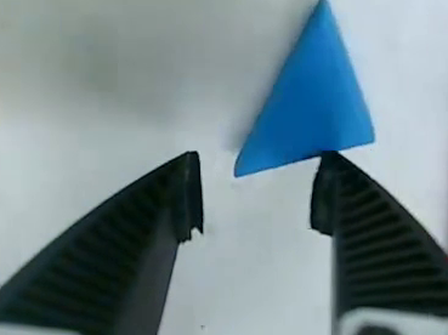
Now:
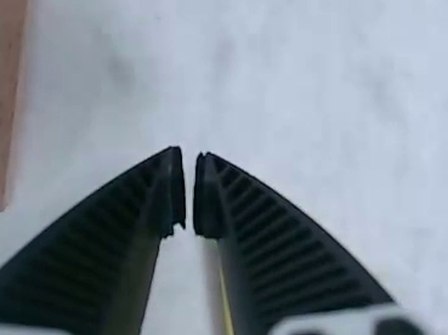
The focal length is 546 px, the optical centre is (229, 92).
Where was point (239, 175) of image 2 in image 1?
on the gripper
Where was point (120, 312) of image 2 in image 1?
on the gripper
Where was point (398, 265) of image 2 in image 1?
out of view
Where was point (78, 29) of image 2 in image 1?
out of view
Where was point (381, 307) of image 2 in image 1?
on the gripper
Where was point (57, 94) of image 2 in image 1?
out of view
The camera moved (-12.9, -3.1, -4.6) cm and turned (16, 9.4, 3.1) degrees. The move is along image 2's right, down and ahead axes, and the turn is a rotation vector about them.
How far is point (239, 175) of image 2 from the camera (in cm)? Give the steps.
Same point in image 1: it moves with the camera, so can't triangulate
Depth by eye ≈ 12.0 cm
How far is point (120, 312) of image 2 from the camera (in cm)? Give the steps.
Same point in image 1: it moves with the camera, so can't triangulate
Depth by eye ≈ 8.8 cm
